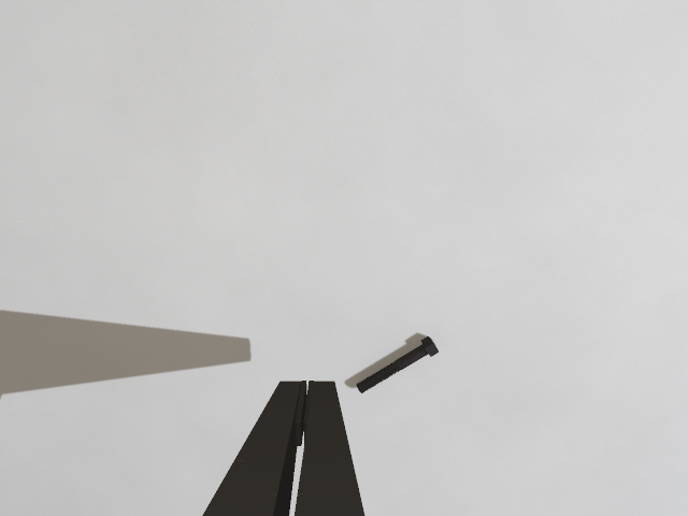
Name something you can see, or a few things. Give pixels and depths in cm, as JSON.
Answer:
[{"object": "bolt", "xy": [399, 364], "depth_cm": 17.0}]

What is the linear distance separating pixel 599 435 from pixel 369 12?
16.6 cm

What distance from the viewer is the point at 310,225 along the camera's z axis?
0.534ft

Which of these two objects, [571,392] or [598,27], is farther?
[571,392]

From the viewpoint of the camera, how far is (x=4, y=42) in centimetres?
14.9

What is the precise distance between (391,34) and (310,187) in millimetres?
52

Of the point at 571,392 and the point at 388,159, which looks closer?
the point at 388,159

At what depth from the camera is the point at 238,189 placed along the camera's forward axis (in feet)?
0.524

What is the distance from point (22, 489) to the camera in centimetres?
18.8

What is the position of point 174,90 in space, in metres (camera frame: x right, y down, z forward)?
(-0.052, -0.051, 0.152)

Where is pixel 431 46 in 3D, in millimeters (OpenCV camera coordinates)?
(26, -63, 149)

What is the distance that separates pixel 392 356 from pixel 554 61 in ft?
0.352

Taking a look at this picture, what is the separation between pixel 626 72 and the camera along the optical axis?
0.151 meters

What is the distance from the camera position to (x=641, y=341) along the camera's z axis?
0.568 feet

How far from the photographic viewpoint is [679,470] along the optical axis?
18.6 cm

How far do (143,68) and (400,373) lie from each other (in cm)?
13.0

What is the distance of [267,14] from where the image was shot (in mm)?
147
